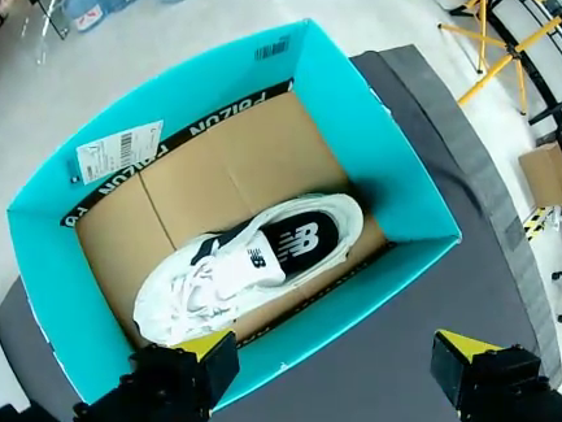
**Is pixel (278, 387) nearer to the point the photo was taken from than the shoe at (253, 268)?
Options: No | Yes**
No

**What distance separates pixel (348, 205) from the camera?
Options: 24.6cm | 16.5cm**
24.6cm

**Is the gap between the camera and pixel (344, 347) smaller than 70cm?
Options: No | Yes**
Yes

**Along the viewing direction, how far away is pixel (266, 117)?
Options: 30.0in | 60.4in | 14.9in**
14.9in

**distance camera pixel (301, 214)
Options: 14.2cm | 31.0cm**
31.0cm

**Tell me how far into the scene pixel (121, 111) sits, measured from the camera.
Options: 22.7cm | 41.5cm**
22.7cm

